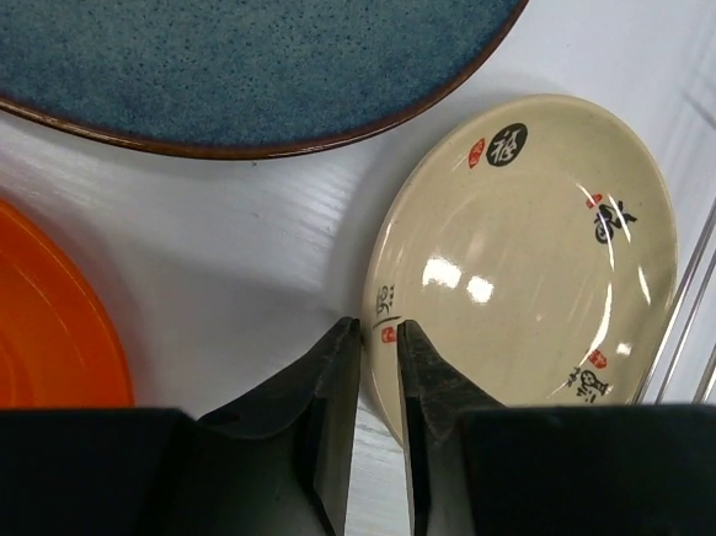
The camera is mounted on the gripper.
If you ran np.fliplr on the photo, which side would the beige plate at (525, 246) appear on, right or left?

left

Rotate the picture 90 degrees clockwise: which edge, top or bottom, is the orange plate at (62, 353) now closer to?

top

